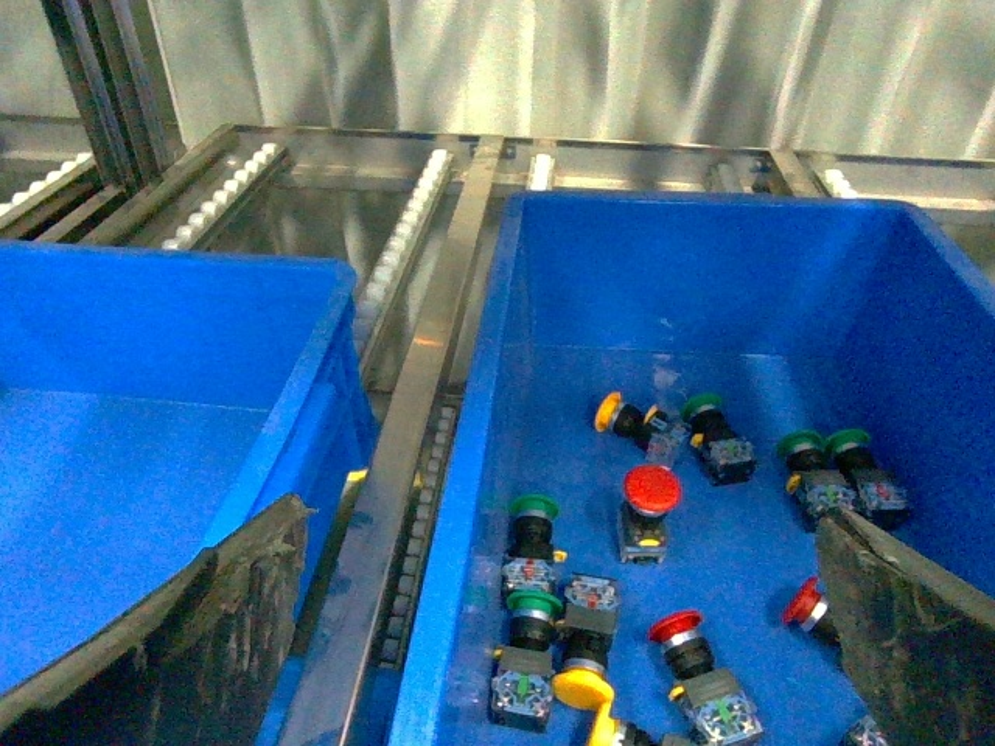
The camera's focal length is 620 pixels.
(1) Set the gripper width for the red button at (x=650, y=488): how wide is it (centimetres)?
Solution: The red button at (x=650, y=488): about 4.1 centimetres.
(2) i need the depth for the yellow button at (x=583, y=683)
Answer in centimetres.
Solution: I'd estimate 36.3 centimetres.
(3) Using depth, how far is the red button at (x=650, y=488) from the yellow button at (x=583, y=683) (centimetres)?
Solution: They're about 14.4 centimetres apart.
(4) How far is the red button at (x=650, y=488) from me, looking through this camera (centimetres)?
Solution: That's 44.8 centimetres.
